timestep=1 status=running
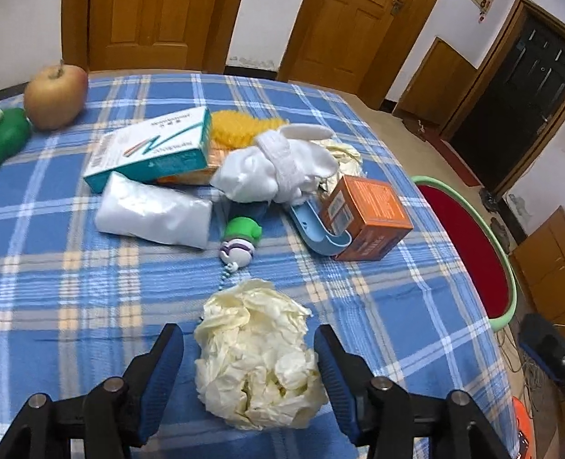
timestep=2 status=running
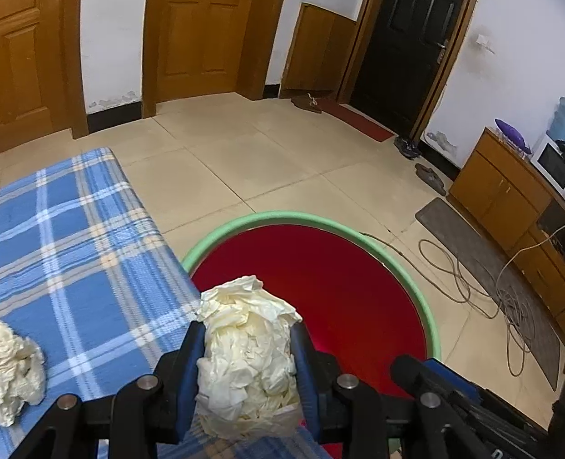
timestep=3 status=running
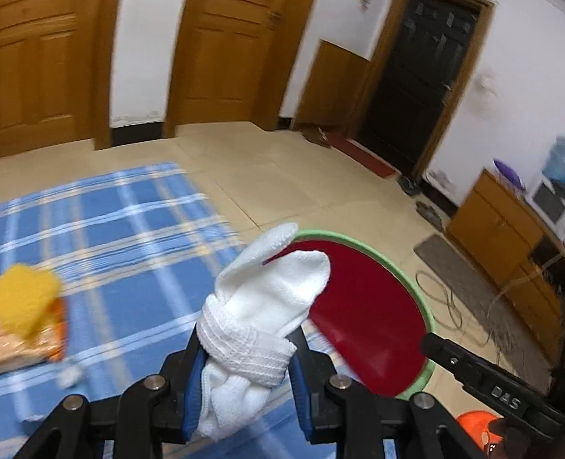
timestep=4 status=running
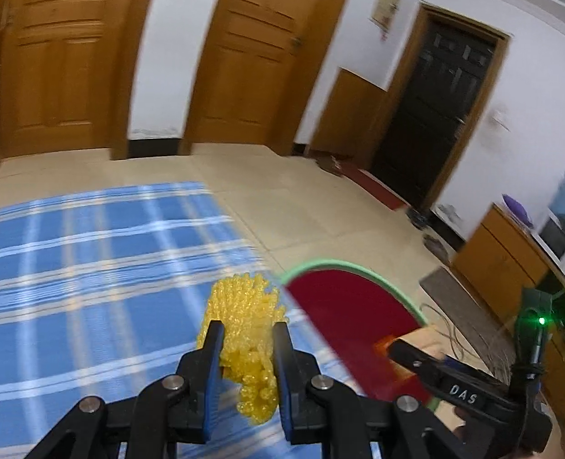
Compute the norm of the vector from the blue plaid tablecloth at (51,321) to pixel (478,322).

194.8 centimetres

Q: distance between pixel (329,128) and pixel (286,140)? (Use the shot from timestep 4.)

45.3 centimetres

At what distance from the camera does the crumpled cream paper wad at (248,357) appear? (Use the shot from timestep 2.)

9.6 centimetres

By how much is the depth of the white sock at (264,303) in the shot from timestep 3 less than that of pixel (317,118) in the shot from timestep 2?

196.1 centimetres

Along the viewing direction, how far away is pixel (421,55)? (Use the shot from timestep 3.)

204.8 centimetres

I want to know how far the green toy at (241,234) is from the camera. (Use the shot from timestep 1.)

16.1 centimetres

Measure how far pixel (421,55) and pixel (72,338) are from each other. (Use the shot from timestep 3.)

299.9 centimetres

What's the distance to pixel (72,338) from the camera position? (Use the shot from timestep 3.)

15.3 centimetres

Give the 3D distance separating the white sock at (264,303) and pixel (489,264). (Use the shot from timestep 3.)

200.4 centimetres

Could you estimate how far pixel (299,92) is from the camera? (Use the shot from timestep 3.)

218.3 centimetres

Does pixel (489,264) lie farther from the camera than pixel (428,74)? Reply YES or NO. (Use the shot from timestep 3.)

NO

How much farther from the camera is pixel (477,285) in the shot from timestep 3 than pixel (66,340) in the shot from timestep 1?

135.8 centimetres

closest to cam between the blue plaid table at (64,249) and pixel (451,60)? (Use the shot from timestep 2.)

The blue plaid table at (64,249)

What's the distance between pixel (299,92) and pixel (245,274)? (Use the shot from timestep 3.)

240.4 centimetres

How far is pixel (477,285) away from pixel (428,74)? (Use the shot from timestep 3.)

188.9 centimetres

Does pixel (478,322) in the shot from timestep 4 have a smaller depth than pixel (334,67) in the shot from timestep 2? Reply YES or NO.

YES

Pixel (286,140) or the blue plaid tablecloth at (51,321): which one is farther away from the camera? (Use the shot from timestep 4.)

Pixel (286,140)

